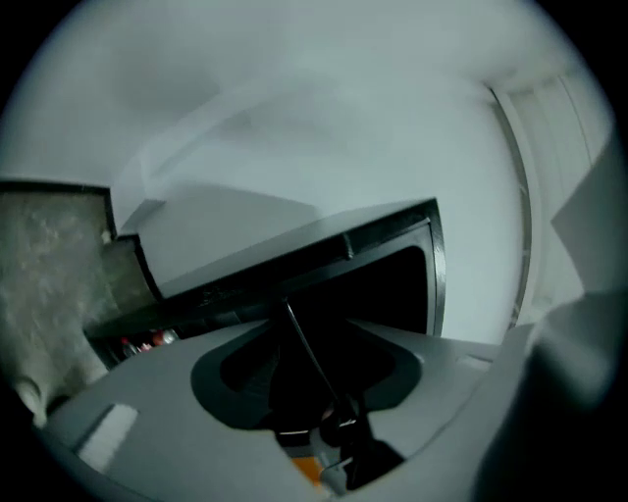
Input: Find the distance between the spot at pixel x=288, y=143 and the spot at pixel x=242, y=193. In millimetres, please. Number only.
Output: 242
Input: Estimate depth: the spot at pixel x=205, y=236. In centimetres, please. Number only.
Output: 49.7
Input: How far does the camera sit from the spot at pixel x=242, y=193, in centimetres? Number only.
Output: 47.9
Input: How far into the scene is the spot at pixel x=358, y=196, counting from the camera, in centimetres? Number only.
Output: 50.2
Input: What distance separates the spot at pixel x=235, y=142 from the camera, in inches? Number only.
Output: 17.2
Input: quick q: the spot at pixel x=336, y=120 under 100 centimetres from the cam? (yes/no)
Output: yes
